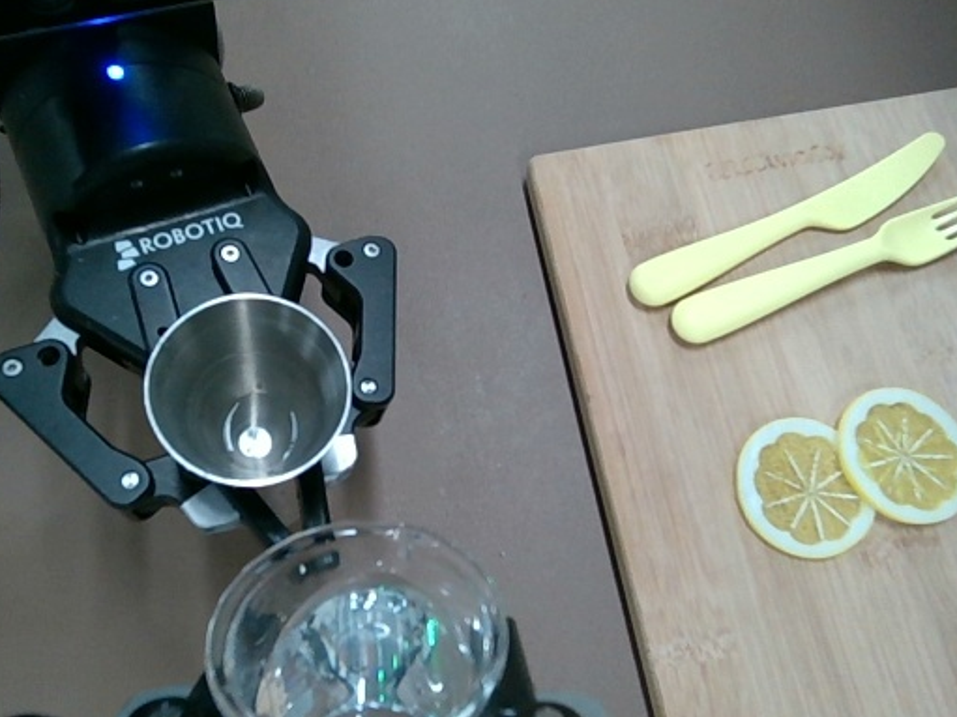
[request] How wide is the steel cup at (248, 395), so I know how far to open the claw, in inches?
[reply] 1.9 in
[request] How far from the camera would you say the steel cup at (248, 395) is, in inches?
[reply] 7.5 in
